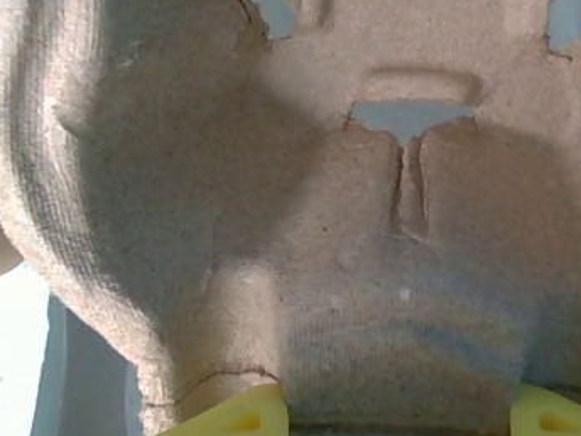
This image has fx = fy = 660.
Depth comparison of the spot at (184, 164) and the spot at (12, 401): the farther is the spot at (12, 401).
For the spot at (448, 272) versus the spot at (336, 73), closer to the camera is the spot at (448, 272).
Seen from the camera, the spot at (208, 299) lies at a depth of 3.7 in.
